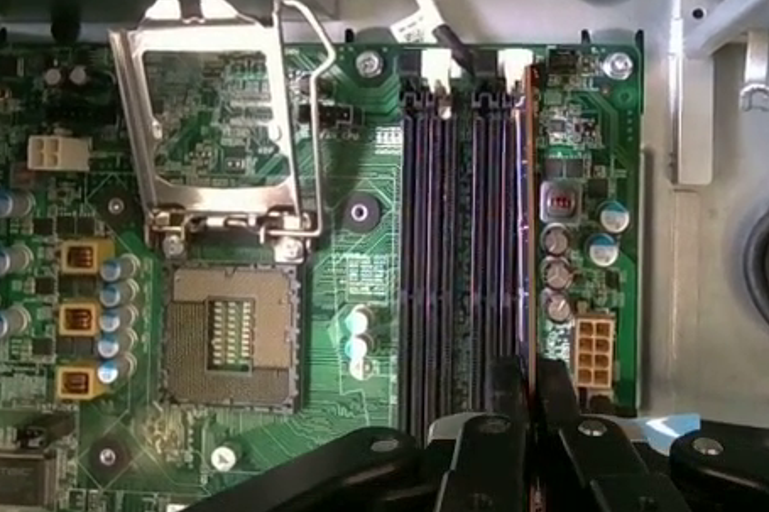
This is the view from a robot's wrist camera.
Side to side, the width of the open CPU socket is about 3.9 cm.
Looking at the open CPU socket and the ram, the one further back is the open CPU socket.
